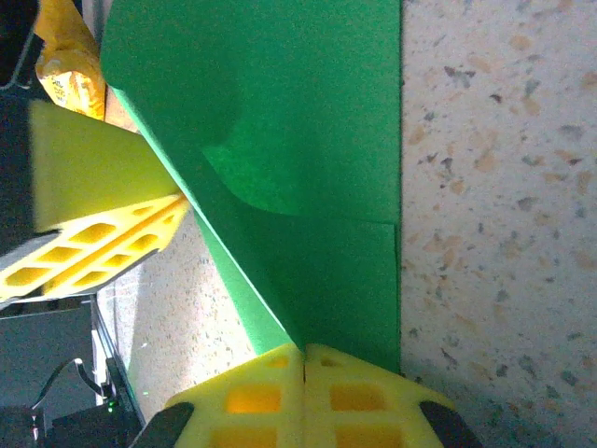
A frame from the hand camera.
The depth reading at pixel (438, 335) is 0.076 m.
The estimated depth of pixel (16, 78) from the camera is 0.146 m.
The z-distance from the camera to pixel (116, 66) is 0.093 m.
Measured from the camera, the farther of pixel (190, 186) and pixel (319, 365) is pixel (190, 186).
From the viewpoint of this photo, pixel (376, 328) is 0.086 m away.
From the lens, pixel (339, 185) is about 0.089 m away.
